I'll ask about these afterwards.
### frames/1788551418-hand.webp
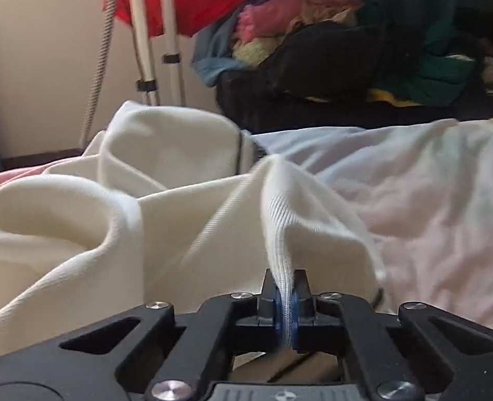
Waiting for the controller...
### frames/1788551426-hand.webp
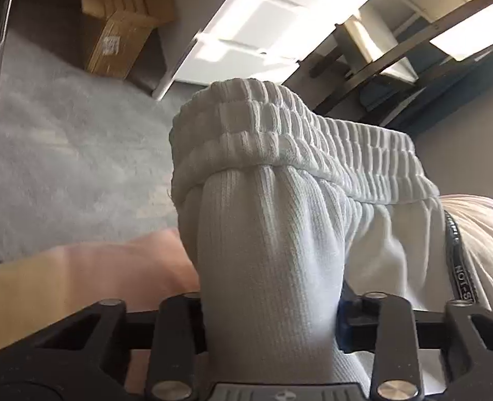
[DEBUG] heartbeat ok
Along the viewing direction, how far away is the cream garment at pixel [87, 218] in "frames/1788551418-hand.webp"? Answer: About 0.17 m.
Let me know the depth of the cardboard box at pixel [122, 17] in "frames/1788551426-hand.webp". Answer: About 0.85 m.
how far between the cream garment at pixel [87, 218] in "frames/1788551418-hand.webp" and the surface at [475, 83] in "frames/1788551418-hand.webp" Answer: About 1.09 m.
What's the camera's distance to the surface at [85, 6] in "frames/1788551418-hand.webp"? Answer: About 1.20 m.
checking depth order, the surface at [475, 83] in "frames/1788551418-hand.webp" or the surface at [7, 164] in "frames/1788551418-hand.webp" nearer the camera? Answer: The surface at [475, 83] in "frames/1788551418-hand.webp".
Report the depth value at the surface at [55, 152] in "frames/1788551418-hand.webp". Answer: About 1.55 m.
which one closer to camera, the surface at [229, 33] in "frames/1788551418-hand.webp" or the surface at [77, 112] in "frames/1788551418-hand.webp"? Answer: The surface at [229, 33] in "frames/1788551418-hand.webp".
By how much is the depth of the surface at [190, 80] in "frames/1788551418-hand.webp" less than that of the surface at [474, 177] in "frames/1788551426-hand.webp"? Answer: 0.29 m.
